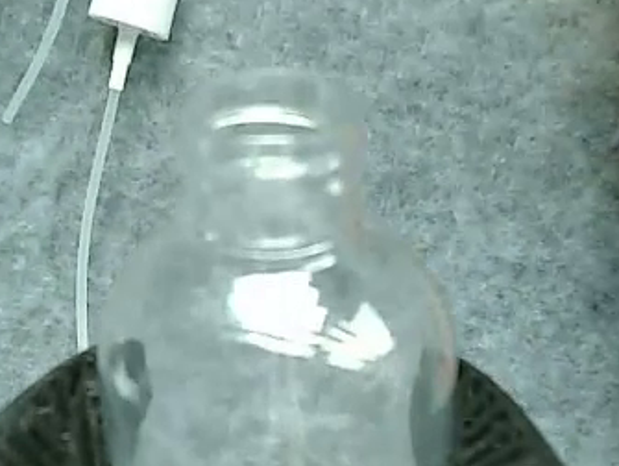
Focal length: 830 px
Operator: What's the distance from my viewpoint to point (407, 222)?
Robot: 9.9 inches
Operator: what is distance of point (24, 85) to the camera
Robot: 9.3 inches
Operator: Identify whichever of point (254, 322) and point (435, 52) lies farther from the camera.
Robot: Point (435, 52)
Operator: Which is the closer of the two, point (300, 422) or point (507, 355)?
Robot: Point (300, 422)
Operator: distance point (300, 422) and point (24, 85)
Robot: 6.7 inches
